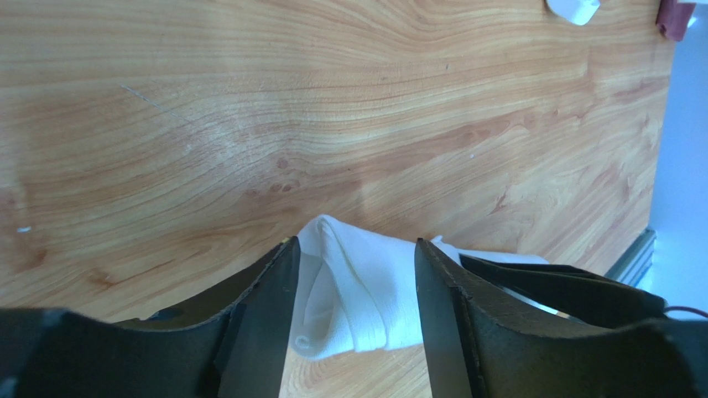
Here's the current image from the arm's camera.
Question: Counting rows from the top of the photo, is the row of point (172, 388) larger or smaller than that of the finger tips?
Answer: larger

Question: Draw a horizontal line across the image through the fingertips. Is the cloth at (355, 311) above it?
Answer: no

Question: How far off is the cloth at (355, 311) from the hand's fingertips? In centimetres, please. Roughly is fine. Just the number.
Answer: 3

